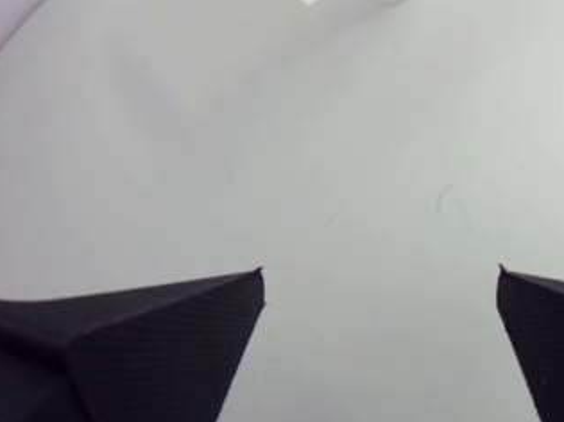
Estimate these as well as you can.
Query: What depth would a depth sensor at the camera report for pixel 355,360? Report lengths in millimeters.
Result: approx. 208 millimetres
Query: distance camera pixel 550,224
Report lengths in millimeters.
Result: approx. 184 millimetres
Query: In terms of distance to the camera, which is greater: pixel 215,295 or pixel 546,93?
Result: pixel 546,93
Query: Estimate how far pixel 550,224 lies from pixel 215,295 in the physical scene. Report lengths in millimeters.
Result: approx. 185 millimetres
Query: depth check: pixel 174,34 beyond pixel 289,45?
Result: yep
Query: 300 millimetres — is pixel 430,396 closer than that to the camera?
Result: yep
